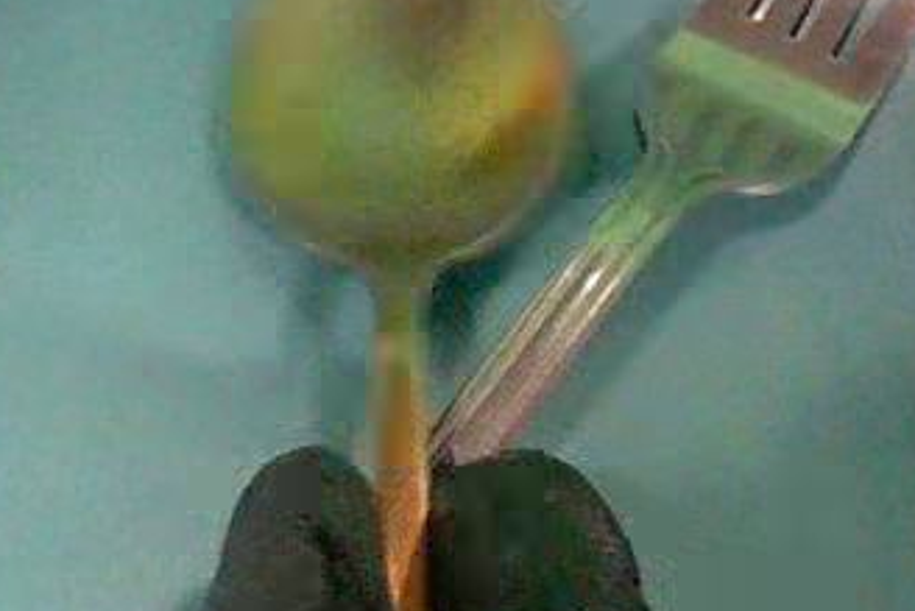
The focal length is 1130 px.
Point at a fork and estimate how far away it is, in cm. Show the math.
Pixel: (782, 65)
Endpoints: (656, 55), (820, 170)
Apparent size = √((820 − 656)² + (170 − 55)²) = 200 px
Physical size ≈ 2.0 cm
Distance = focal length × physical size / apparent size = 1130 × 2.0 / 200 = 11.3 cm
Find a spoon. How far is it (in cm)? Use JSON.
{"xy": [405, 73], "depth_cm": 11.3}
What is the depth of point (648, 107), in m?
0.115
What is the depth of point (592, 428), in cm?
11.0
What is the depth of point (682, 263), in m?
0.114
